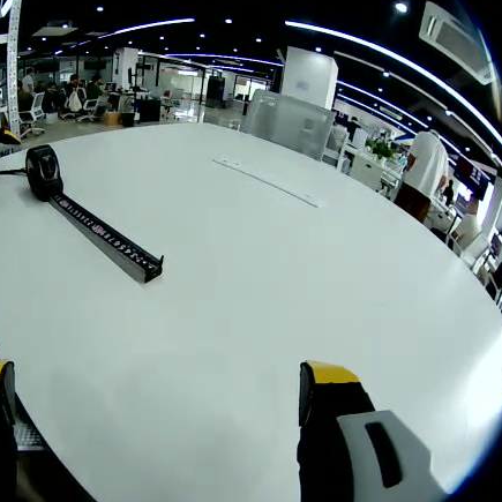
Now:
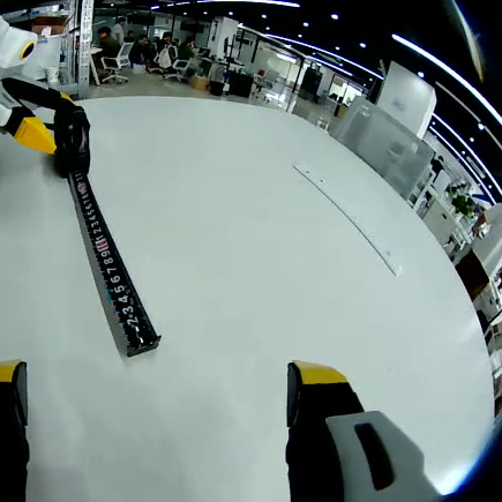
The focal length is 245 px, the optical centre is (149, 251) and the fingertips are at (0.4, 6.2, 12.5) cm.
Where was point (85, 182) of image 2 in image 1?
[66, 199]
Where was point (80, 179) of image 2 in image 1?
[59, 199]
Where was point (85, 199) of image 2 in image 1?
[71, 209]
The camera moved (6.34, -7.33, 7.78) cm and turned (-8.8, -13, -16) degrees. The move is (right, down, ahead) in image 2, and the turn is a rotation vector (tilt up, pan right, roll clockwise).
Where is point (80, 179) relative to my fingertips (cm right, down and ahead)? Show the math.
In image 1: (59, 199)
Lens distortion: small
Without the rotation = (59, 199) rotated by (8.8, 13, 16) degrees = (137, 146)
Disparity in x = 137 - 80 = 57 px
Pixels from centre = 137 - 149 = -12 px
Depth = (focal length · move right - pixels from centre · move ahead) / disparity = (245 · 6.34 - (-12) · 7.78) / 57 = (1553.3 - (-93.36)) / 57 = 1646.66 / 57 = 28.9 cm
Right of the camera ≈ -8.6 cm
Down from the camera ≈ -8.9 cm
From the fingertips = (right, down, depth) - fingertips = (-8.6, -8.9, 28.9) - (0.4, 6.2, 12.5) = (-9.0, -15.1, 16.4) cm
If I closed now, would that point be between the fingertips? no
